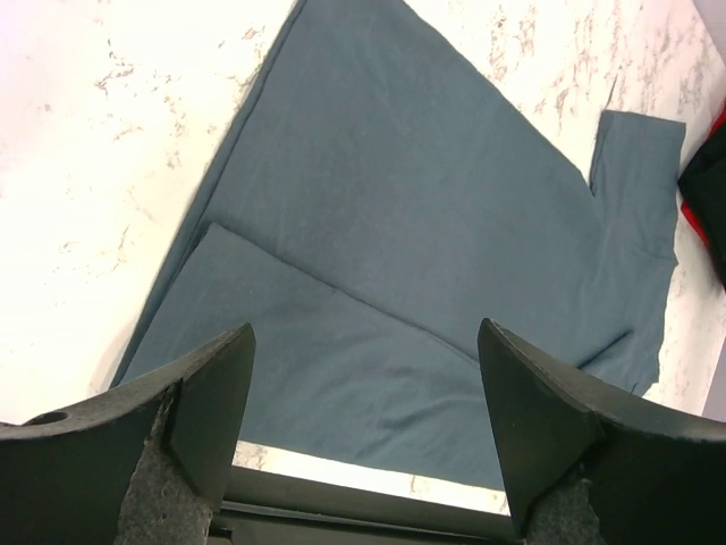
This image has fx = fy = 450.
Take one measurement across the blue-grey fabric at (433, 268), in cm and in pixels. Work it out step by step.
Actual span ≈ 35.8 cm
Edge pixels: (349, 461), (507, 103)
Apparent span = sqrt((507 - 349)^2 + (461 - 103)^2) = 391 px
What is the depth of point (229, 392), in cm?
12.0
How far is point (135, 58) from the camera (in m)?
0.26
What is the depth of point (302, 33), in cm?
31.1
